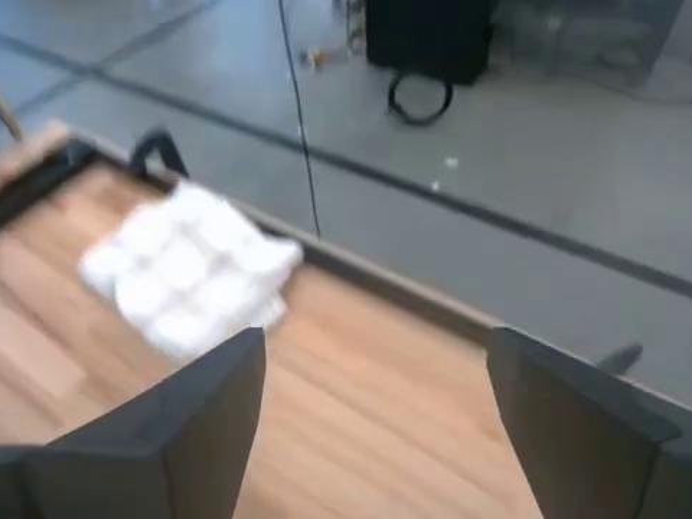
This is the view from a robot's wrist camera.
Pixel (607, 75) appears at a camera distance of 238.4 centimetres.
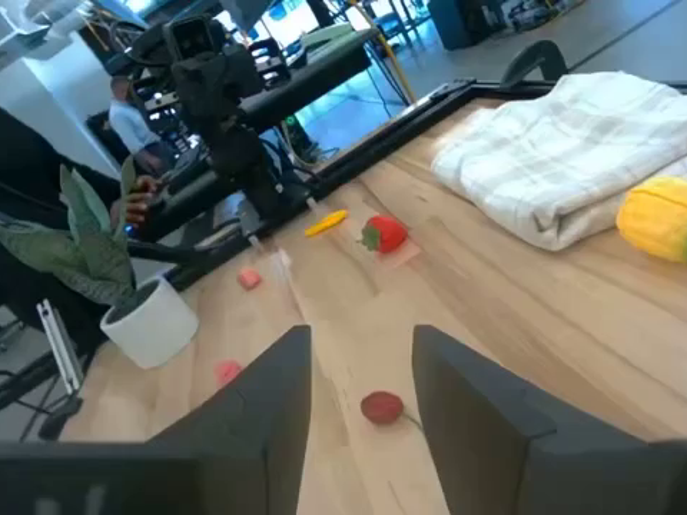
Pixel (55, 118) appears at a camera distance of 361.5 centimetres.
